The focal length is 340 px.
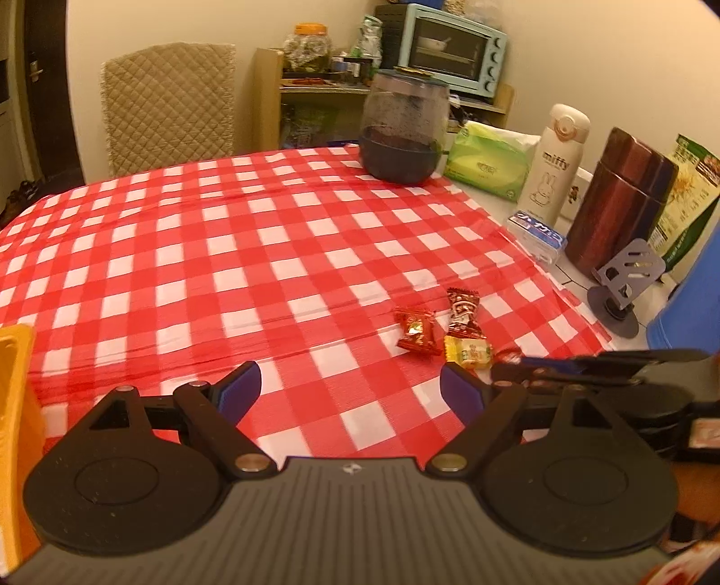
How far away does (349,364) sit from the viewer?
0.769ft

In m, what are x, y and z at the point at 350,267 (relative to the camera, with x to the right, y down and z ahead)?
(0.000, -0.015, 0.316)

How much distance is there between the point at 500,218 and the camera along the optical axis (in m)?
0.409

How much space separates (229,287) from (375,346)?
0.133 metres

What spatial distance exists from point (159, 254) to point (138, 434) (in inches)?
11.11

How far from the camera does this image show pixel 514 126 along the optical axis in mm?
1098

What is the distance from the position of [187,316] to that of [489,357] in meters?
0.242

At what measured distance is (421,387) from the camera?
8.90 inches

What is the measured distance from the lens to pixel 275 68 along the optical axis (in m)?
0.756

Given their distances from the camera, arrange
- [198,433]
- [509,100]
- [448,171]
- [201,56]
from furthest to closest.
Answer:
[509,100], [201,56], [448,171], [198,433]

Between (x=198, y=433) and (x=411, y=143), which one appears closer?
(x=198, y=433)

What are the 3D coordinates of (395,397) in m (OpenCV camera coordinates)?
(0.030, 0.077, 0.219)

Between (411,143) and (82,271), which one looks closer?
(82,271)

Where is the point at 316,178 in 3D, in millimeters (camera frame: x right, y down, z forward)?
(-48, -147, 451)

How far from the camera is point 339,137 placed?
4.328 ft

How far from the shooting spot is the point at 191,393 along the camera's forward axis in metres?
0.088

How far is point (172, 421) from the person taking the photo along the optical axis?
84mm

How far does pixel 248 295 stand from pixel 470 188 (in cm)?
40.5

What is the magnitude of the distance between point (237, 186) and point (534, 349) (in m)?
0.399

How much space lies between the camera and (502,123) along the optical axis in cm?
114.1

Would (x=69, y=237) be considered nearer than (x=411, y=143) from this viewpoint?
Yes

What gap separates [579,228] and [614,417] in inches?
15.95

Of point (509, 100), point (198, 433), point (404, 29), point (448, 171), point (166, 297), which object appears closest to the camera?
point (198, 433)
